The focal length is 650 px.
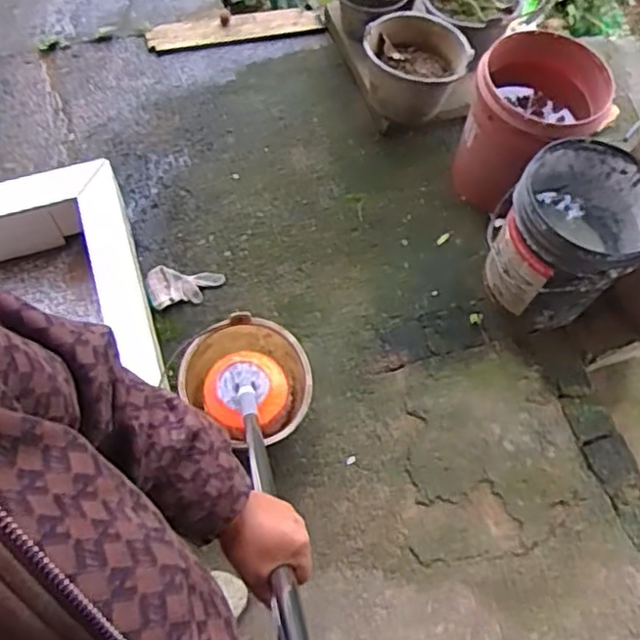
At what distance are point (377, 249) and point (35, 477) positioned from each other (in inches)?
58.67

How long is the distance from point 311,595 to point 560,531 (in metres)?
0.57

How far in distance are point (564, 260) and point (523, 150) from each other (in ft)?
1.03

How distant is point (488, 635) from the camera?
1.33 meters

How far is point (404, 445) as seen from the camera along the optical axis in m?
1.49

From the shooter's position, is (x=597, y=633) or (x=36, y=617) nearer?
(x=36, y=617)

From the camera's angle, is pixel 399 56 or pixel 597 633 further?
pixel 399 56

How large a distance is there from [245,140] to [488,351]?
89.9 centimetres

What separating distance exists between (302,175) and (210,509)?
55.29 inches

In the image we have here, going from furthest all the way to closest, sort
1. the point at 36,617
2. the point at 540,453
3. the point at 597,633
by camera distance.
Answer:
the point at 540,453 > the point at 597,633 > the point at 36,617

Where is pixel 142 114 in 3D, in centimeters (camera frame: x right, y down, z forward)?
(-51.1, -59.2, 186.8)

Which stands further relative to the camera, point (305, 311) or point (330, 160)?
point (330, 160)

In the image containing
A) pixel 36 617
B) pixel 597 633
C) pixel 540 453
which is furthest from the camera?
pixel 540 453

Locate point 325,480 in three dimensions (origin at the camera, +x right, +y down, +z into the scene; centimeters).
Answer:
(1.2, 35.5, 143.2)

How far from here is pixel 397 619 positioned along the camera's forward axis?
132.3 cm

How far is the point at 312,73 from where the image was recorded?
196.2 centimetres

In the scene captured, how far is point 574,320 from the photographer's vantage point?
5.415ft

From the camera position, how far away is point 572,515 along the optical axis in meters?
1.46

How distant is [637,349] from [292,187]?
103.5cm

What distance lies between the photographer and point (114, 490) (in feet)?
1.05

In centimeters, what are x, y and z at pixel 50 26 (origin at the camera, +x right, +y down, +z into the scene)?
(-82.5, -89.7, 198.9)

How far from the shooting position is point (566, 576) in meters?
1.40

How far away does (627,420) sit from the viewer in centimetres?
167.1
